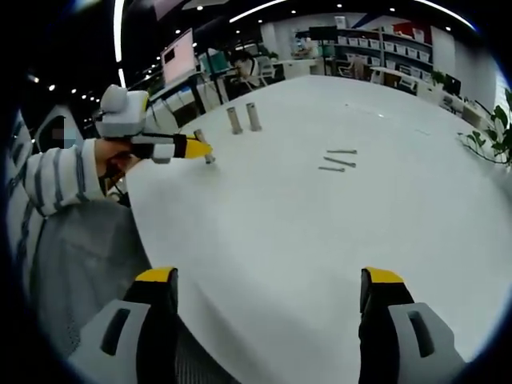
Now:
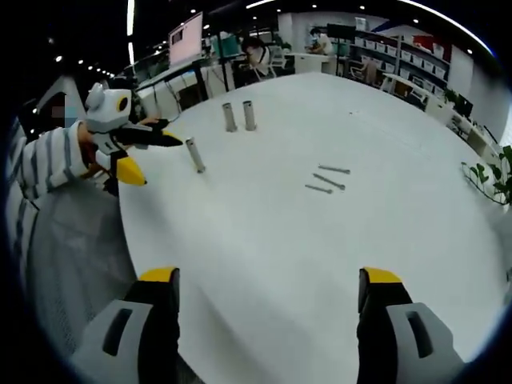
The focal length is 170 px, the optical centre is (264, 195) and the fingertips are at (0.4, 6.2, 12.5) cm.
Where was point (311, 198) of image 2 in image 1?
[325, 177]
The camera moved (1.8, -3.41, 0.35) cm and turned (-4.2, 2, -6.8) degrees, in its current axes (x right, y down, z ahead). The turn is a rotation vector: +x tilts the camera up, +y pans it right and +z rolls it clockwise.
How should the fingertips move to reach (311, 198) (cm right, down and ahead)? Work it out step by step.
In image 1: (325, 177)
Lens distortion: small
Corrected for the turn = (325, 177) rotated by (4.2, -2, 6.8) degrees = (321, 172)
Parallax in y = 172 − 198 = -26 px
Pixels from centre = 172 − 195 = -23 px
Depth = (focal length × move down − pixels from centre × move ahead) ÷ parallax = (170 × (-3.41) − (-23) × 0.35) ÷ (-26) = (-579.7 − (-8.05)) ÷ (-26) = -571.65 ÷ (-26) = 22.0 cm
Right of the camera = (x − centre x) × depth ÷ focal length = (311 − 264) × 22.0 ÷ 170 = 6.1 cm
Down from the camera = (y − centre y) × depth ÷ focal length = (198 − 195) × 22.0 ÷ 170 = 0.4 cm
Offset = (right, down, depth) − fingertips = (6.1, 0.4, 22.0) − (0.4, 6.2, 12.5) = (5.7, -5.8, 9.5) cm
Between the fingers? no
